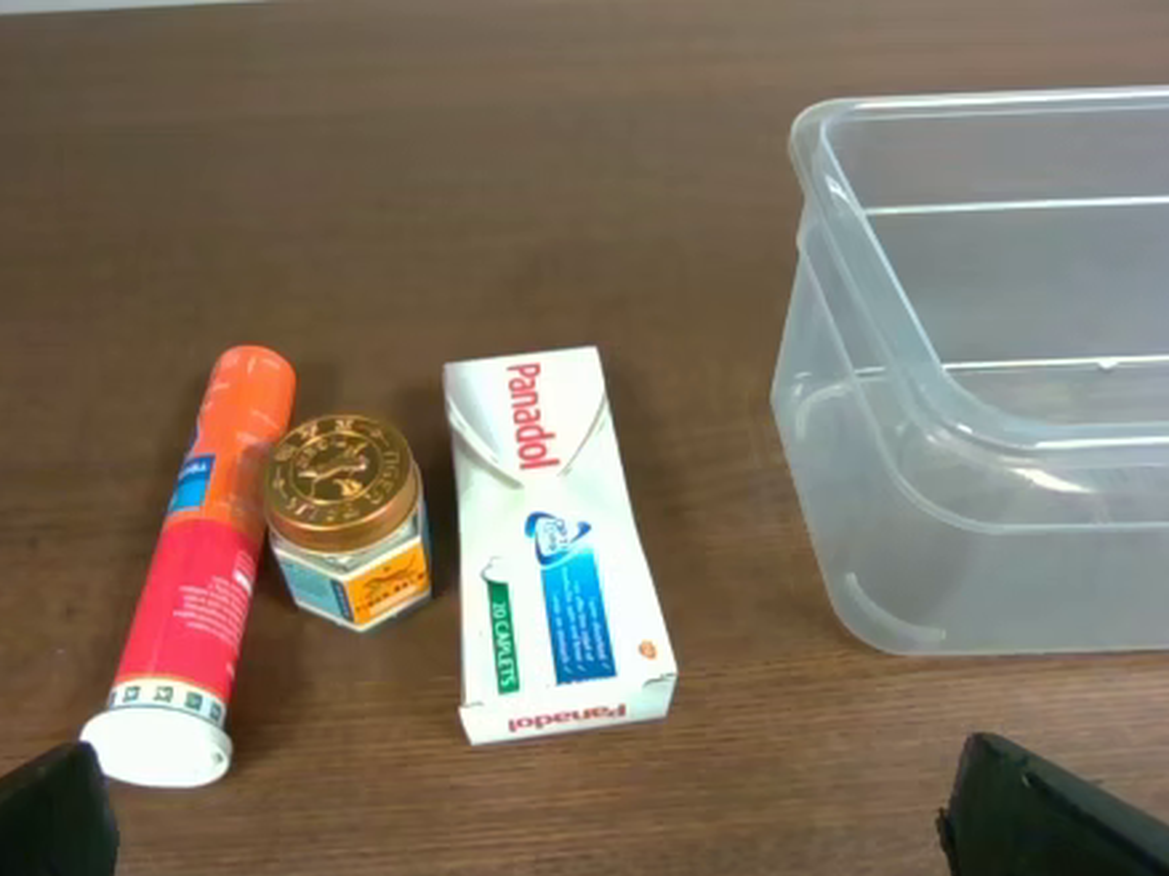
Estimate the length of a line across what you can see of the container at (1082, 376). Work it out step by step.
Actual span ≈ 15.5 cm
Edge pixels: (1075, 91), (1090, 647)
Span in the image = √((1090 − 1075)² + (647 − 91)²) = 556 px
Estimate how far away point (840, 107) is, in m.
0.237
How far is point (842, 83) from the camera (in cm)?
46.1
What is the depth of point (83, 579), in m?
0.263
